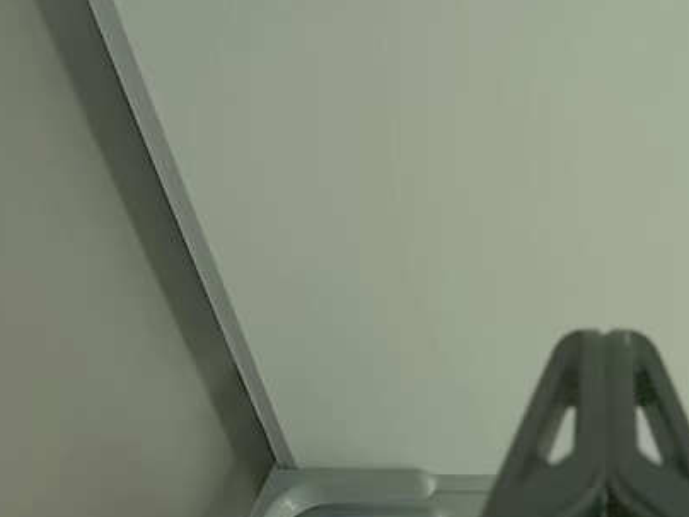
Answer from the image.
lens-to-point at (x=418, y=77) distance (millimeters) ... 664
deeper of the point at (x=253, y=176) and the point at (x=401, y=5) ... point at (x=253, y=176)
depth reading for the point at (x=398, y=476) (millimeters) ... 899
